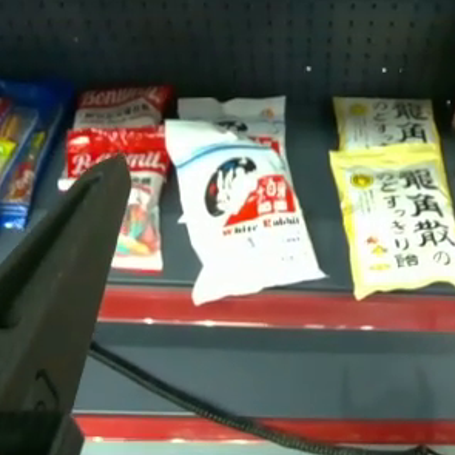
the yellow-green pack near (x=407, y=253) width, estimated: 10.3 cm
